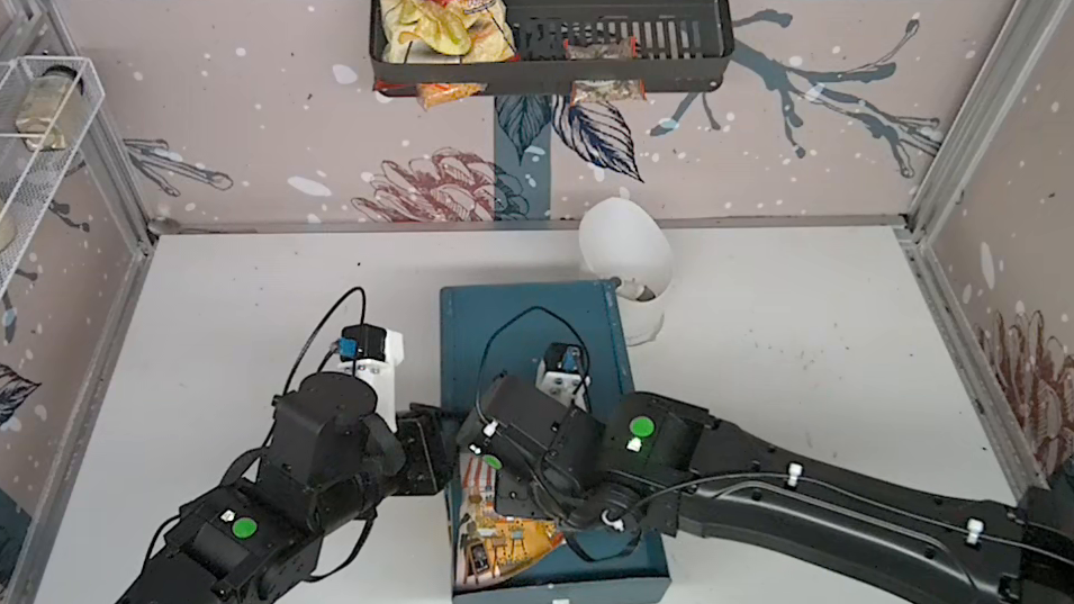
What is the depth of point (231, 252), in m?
1.225
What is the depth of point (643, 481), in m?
0.498
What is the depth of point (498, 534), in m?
0.749
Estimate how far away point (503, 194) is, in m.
1.247
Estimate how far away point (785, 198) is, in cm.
125.0
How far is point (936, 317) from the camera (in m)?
1.134
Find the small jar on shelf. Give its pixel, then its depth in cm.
(42, 123), 84.3 cm
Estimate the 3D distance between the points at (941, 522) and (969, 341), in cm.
81.7
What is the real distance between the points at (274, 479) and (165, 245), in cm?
75.8
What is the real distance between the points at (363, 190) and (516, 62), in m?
0.395
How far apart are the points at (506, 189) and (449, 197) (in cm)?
8.8
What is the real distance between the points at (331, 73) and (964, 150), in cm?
88.8
